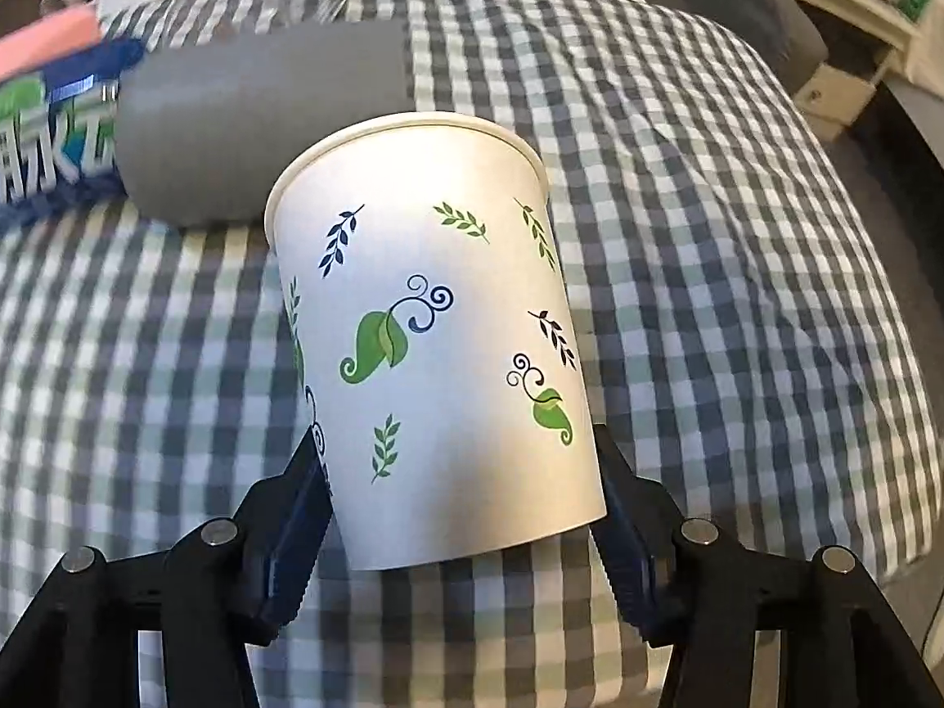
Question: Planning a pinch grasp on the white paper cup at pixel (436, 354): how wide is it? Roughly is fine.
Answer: Just about 0.05 m.

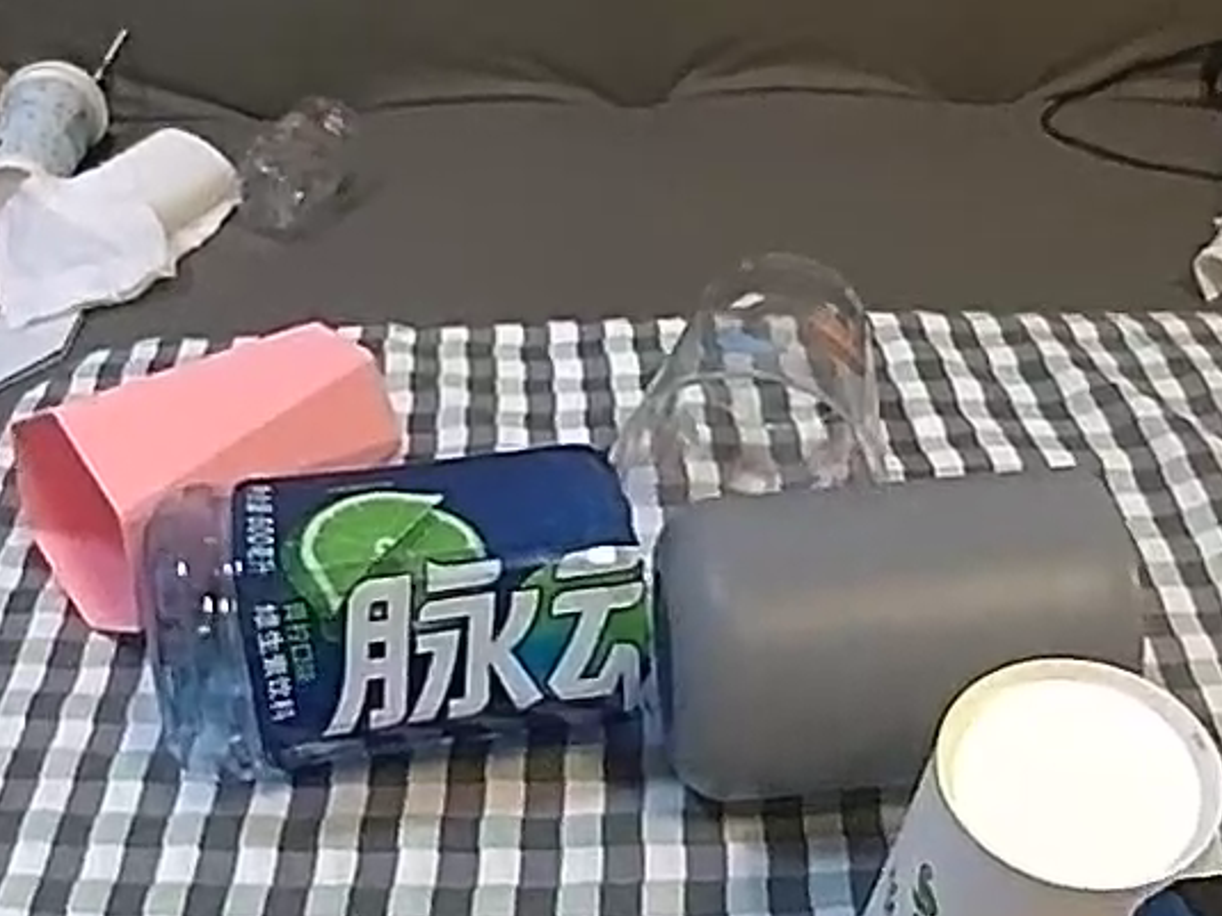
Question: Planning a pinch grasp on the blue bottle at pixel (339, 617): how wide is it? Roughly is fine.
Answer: Just about 0.06 m.

